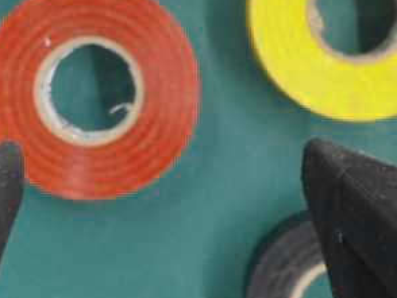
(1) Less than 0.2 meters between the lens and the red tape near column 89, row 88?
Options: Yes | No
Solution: No
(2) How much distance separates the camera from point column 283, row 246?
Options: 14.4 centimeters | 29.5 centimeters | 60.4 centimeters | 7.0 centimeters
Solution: 29.5 centimeters
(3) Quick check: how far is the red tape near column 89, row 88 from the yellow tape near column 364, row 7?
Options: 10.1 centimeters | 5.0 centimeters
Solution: 10.1 centimeters
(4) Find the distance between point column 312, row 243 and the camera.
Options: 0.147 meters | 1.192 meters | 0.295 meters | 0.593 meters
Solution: 0.295 meters
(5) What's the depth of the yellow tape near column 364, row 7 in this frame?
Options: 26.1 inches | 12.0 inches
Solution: 12.0 inches
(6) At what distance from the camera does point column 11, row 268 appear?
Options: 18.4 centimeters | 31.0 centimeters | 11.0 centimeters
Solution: 31.0 centimeters
